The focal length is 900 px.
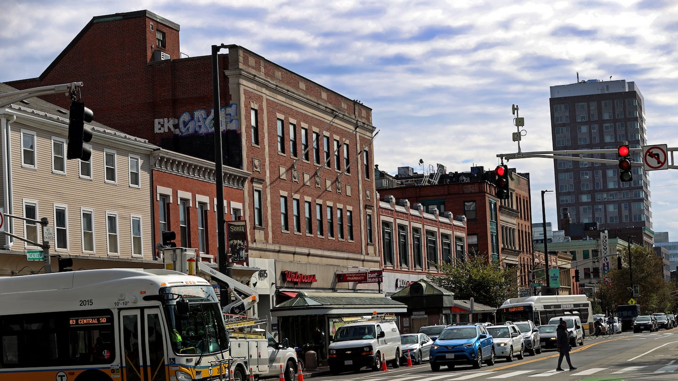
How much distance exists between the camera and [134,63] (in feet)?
141

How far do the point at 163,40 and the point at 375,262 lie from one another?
19.8 metres

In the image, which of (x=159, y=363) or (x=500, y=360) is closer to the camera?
(x=159, y=363)

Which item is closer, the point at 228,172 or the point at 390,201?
the point at 228,172

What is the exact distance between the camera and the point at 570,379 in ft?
77.7

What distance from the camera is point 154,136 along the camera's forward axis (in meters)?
42.4

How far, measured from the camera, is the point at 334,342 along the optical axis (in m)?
34.5

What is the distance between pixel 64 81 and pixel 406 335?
20960 millimetres

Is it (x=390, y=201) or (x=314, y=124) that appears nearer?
(x=314, y=124)

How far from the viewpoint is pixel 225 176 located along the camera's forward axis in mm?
39625

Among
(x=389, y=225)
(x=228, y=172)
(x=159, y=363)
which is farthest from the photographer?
(x=389, y=225)

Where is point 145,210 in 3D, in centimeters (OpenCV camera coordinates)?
(-750, 76, 3488)

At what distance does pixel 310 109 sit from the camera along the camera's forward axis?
4816cm

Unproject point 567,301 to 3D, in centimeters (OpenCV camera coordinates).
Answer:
(1538, 746, 6044)

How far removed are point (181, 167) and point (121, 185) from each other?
152 inches

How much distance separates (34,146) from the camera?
2961cm

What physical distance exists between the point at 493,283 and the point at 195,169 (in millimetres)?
30713

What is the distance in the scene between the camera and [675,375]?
953 inches

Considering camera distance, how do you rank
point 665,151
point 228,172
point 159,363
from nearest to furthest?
point 159,363 < point 665,151 < point 228,172

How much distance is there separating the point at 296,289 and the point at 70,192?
1589cm

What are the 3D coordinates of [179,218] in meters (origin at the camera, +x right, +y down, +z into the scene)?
(-6.52, 1.17, 36.75)

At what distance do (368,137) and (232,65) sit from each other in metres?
16.0

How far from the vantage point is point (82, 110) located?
51.2ft
